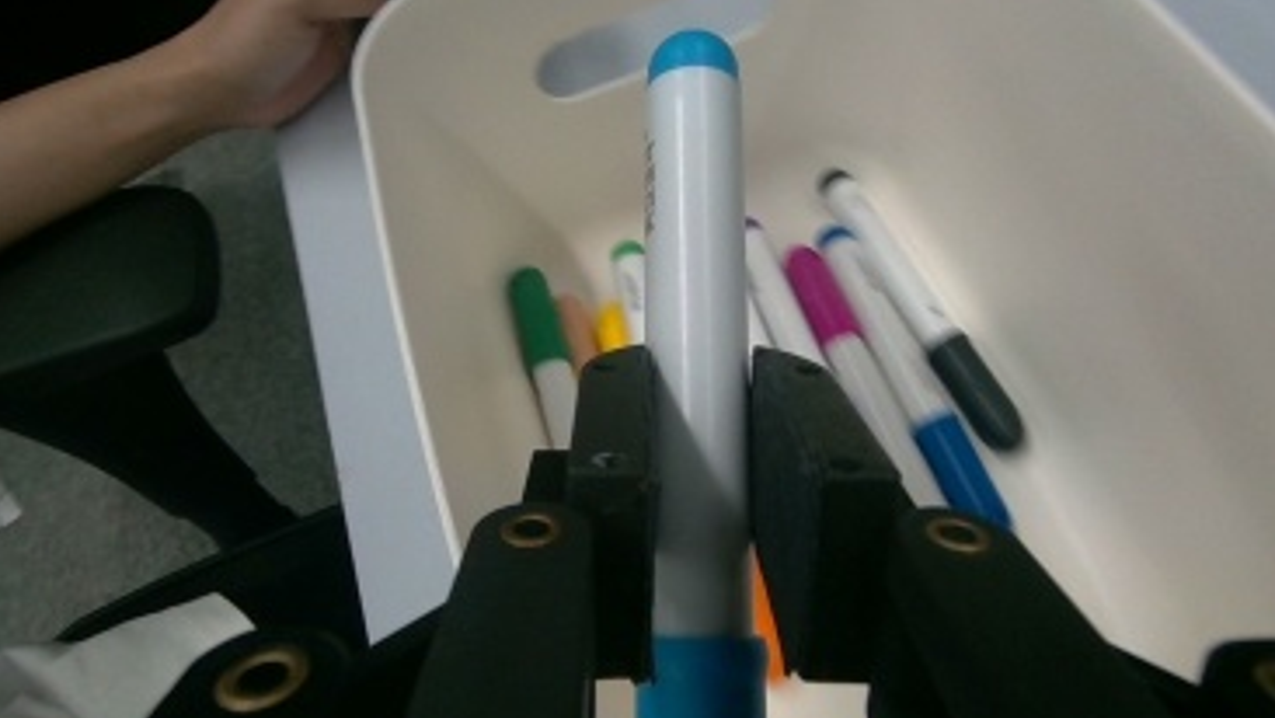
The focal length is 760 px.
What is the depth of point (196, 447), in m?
0.47
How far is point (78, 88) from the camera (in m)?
0.33
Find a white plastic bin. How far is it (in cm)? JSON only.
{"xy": [1130, 224], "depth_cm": 20.5}
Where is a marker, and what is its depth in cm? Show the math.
Position in the image: (952, 360)
Opposite edges: (826, 177), (1016, 448)
Apparent span = sqrt((1016 - 826)^2 + (448 - 177)^2) = 331 px
Actual span ≈ 12.9 cm
Depth = focal length * actual span / apparent span = 760 * 12.9 / 331 = 29.6 cm
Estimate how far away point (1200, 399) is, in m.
0.20
